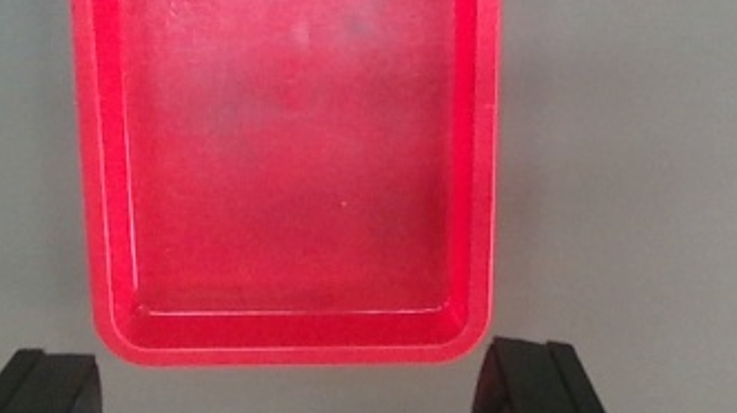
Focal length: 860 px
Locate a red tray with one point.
column 287, row 112
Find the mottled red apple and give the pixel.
Mottled red apple not found
